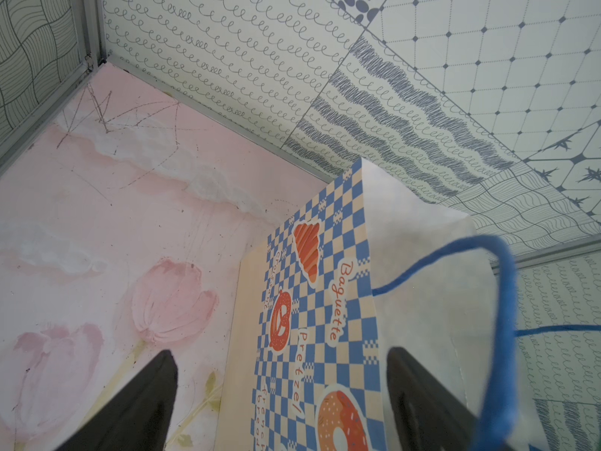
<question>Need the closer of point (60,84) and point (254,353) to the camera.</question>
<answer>point (254,353)</answer>
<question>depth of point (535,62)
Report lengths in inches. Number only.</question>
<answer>16</answer>
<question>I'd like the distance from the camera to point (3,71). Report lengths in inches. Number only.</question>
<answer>12</answer>
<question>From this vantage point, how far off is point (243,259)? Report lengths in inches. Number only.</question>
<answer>16</answer>
